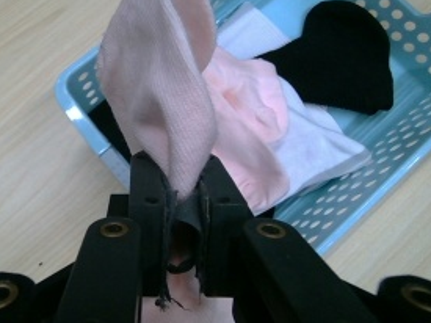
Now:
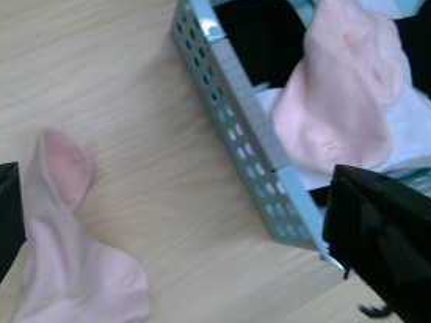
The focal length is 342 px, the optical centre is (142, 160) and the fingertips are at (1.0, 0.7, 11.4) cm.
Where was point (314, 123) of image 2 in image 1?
[229, 165]
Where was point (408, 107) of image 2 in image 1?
[301, 132]
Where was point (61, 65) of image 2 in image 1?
[8, 178]
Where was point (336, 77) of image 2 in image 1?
[228, 130]
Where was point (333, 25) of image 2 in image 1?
[212, 89]
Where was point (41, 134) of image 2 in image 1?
[6, 242]
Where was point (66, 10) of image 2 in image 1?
[0, 129]
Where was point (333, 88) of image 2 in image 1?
[230, 139]
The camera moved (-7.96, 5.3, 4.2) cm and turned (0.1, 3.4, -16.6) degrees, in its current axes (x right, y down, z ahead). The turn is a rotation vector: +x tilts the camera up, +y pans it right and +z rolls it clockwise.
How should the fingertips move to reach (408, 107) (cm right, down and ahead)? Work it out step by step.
Same point in image 1: (301, 132)
Lens distortion: small
With the camera's turn undone = (301, 132) rotated by (-0.1, -3.4, 16.6) degrees = (278, 176)
Parallax in x = 278 - 408 = -130 px
Pixels from centre = 278 - 142 = 136 px
Depth = (focal length * move right - pixels from centre * move ahead) / parallax = (342 * (-7.96) - 136 * 4.2) / (-130) = (-2722.32 - 571.2) / (-130) = -3293.52 / (-130) = 25.3 cm
Right of the camera ≈ 19.9 cm
Down from the camera ≈ -4.0 cm
From the fingertips = (right, down, depth) - fingertips = (19.9, -4.0, 25.3) - (1.0, 0.7, 11.4) = (18.9, -4.7, 13.9) cm
Would the fingertips close on that exact spot? no
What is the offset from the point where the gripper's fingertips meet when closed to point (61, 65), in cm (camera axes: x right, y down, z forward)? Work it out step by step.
Same point in image 1: (8, 178)
Lens distortion: small
With the camera's turn undone = (8, 178) rotated by (-0.1, -3.4, 16.6) degrees = (-15, 136)
Parallax in x = -15 - 61 = -76 px
Pixels from centre = -15 - 142 = -157 px
Depth = (focal length * move right - pixels from centre * move ahead) / parallax = (342 * (-7.96) - (-157) * 4.2) / (-76) = (-2722.32 - (-659.4)) / (-76) = -2062.92 / (-76) = 27.1 cm
Right of the camera = (x - centre x) * depth / focal length = (61 - 142) * 27.1 / 342 = -6.4 cm
Down from the camera = (y - centre y) * depth / focal length = (65 - 160) * 27.1 / 342 = -7.5 cm
From the fingertips = (right, down, depth) - fingertips = (-6.4, -7.5, 27.1) - (1.0, 0.7, 11.4) = (-7.4, -8.2, 15.7) cm
Would the fingertips close on that exact spot? no
